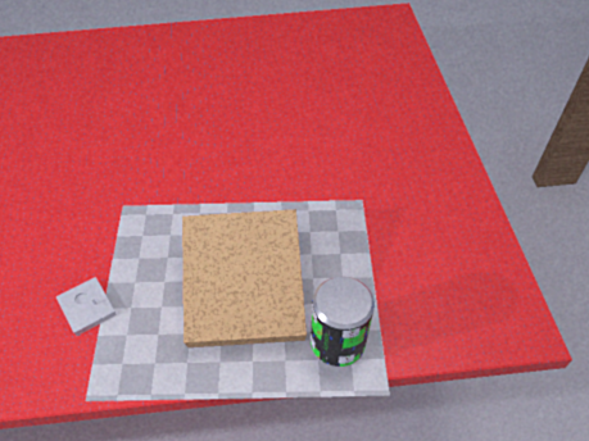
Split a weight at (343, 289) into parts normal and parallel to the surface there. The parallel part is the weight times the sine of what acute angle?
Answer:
0°
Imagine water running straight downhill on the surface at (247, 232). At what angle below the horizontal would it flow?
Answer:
18°
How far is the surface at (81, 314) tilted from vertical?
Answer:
90°
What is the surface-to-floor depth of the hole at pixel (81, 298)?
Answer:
0.004m
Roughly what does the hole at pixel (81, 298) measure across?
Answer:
0.019m
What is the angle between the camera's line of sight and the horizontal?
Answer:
50°
